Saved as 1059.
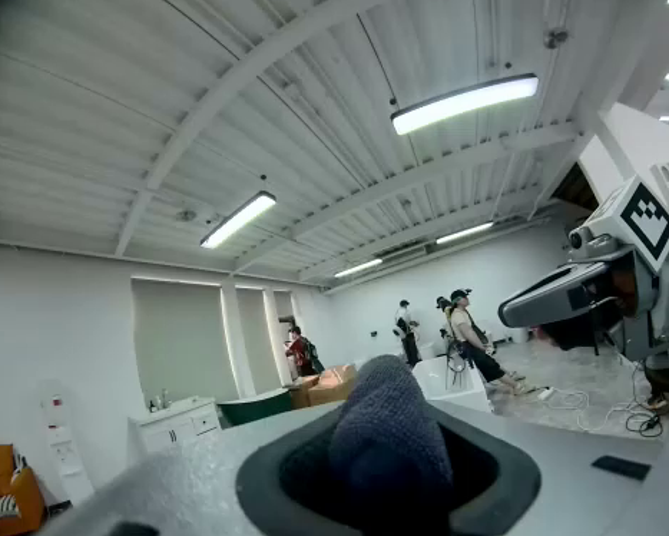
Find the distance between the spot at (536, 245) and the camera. 350 cm
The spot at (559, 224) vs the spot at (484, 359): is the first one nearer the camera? No
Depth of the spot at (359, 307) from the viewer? 536 cm
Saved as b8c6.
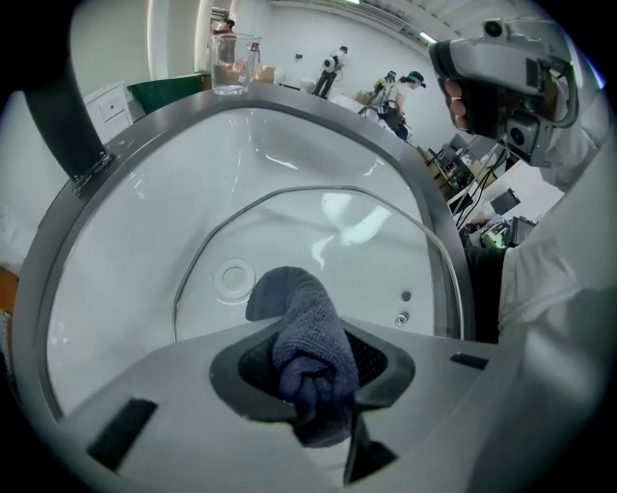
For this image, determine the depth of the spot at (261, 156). 22 cm
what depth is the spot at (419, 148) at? 315 cm
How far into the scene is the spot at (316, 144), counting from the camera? 20 cm
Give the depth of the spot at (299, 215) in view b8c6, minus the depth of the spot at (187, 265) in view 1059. -283 cm
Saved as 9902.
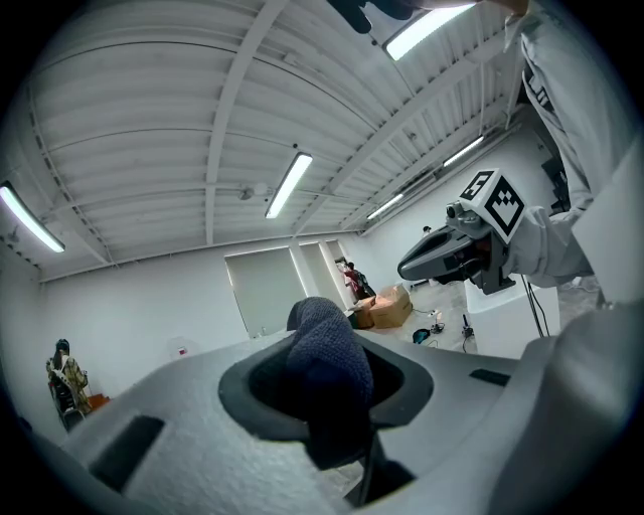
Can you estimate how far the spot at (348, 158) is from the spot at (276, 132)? 122 cm
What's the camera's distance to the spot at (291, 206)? 275 cm
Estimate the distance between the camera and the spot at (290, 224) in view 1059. 314 cm
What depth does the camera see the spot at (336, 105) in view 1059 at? 152 cm
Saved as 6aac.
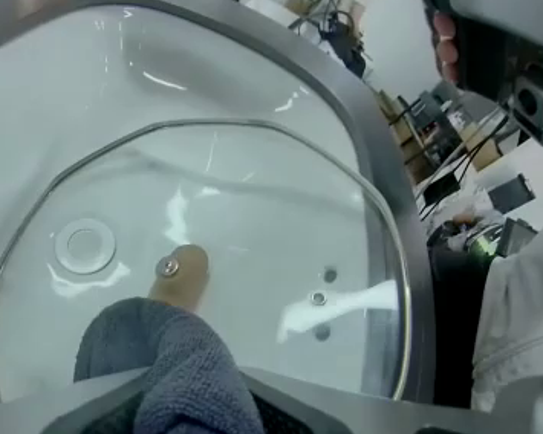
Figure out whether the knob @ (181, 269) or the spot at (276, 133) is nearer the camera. The knob @ (181, 269)
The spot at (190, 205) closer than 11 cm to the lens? No
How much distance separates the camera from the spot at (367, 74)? 422 cm
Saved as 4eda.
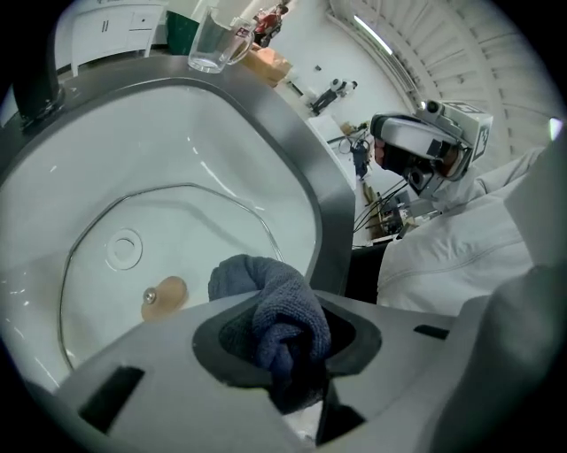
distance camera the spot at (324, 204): 21 cm
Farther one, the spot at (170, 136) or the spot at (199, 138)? The spot at (199, 138)
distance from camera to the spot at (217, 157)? 20 cm
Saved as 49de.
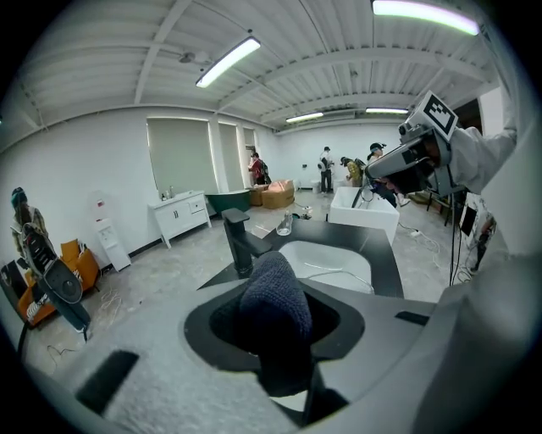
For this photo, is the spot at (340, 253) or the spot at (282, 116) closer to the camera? The spot at (340, 253)
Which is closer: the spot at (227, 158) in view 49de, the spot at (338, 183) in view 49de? The spot at (227, 158) in view 49de
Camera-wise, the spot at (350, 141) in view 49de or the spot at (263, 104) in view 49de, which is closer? The spot at (263, 104) in view 49de
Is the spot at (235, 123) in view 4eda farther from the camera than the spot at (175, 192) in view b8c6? Yes
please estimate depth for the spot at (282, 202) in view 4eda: 22 cm
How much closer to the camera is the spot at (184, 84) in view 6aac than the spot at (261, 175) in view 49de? 380 cm
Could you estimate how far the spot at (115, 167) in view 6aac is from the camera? 21 cm
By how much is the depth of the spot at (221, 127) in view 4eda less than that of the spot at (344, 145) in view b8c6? 3 cm
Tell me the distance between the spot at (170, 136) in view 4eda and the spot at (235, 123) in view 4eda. 10 cm
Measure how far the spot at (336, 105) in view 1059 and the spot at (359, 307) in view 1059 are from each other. 451 cm
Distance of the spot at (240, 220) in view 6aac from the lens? 24 cm
